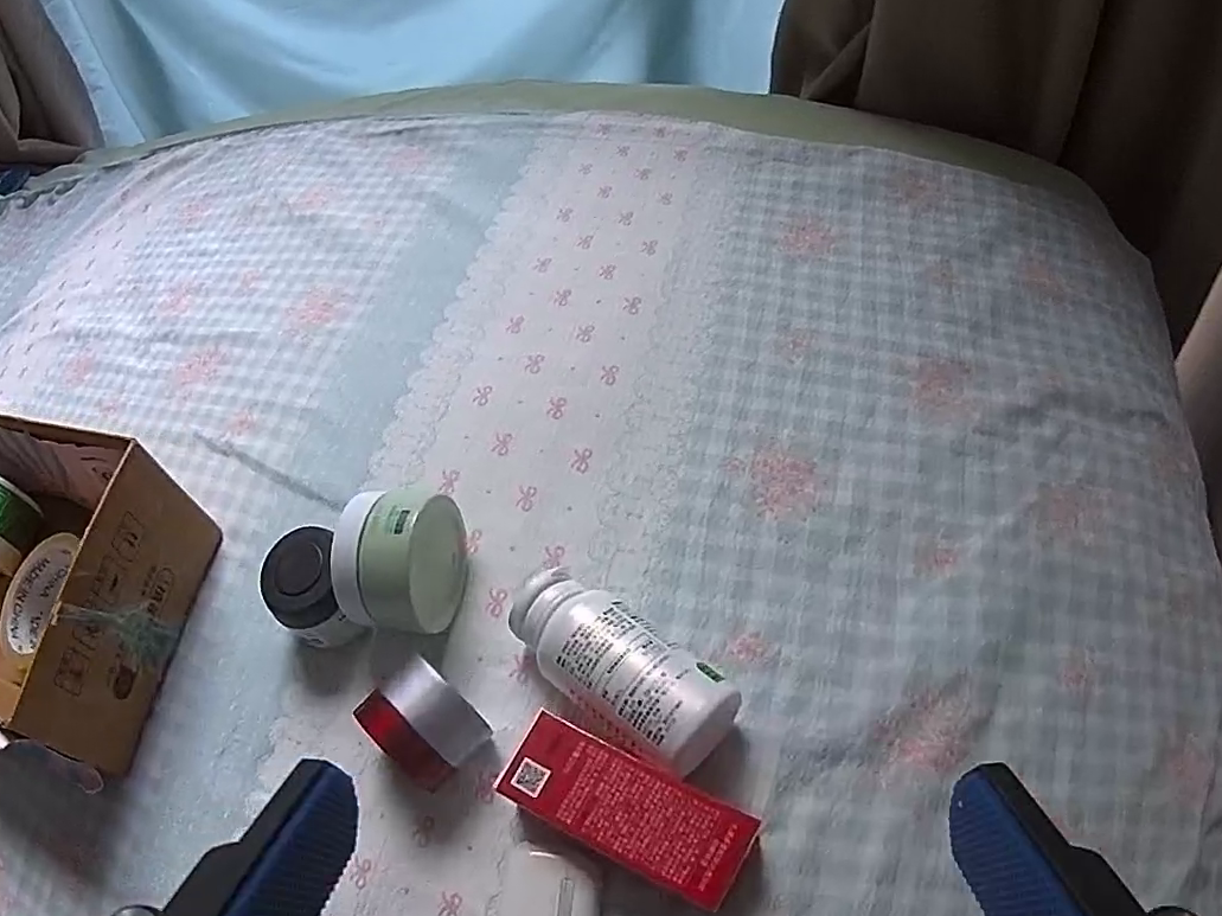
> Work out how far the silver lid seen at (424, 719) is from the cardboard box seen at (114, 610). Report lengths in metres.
~0.190 metres.
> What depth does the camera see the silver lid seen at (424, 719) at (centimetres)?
~29.4 centimetres.
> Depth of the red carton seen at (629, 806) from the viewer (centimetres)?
~27.8 centimetres.
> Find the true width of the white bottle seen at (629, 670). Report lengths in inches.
~1.7 inches.
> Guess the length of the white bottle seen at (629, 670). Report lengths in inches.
~4.4 inches.
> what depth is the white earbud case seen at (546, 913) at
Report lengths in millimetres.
~281 millimetres.
